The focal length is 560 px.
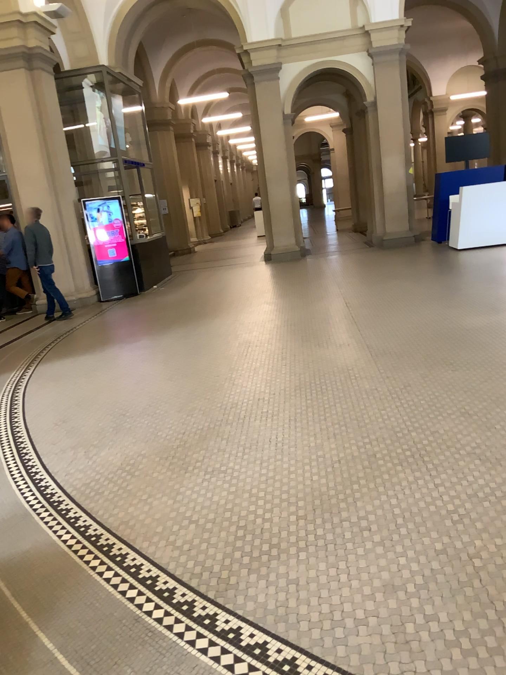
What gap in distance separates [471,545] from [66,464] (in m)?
2.38

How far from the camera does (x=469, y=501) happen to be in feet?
8.33

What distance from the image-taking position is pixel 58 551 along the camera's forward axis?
8.45ft

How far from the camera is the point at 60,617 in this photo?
2148 mm

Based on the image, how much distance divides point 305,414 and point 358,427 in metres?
0.44

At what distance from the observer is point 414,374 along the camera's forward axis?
4250 mm

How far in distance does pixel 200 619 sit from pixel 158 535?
62 centimetres

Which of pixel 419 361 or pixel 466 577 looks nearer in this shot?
pixel 466 577

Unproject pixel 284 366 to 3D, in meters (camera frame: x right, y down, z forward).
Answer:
(0.26, 0.27, 4.82)

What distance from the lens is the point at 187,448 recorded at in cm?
349

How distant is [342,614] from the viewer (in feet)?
6.46

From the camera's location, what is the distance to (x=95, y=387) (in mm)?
4914

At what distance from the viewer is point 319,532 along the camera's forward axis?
8.06ft

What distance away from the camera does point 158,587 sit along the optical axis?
87.8 inches

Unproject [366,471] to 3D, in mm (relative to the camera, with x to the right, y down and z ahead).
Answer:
(582, 707, 2914)

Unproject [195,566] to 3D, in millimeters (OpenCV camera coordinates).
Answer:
(-245, 959, 2332)

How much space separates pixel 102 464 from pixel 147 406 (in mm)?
944

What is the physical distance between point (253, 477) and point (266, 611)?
3.36ft

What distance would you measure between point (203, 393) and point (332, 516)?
2.08 m
